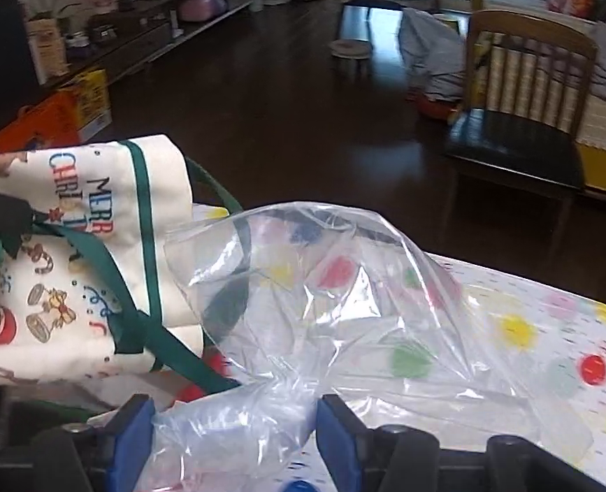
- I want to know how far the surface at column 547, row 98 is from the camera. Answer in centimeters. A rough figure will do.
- It's roughly 153 cm from the lens.
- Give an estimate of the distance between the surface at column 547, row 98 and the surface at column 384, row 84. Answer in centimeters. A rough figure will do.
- I get 140 cm.
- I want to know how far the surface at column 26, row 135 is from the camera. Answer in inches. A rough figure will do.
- I'd estimate 81 in.
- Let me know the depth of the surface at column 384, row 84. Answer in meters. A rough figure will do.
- Looks like 2.83 m.
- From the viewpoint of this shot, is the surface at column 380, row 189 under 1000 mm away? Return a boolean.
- False
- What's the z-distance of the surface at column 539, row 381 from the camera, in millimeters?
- 451 mm, roughly.
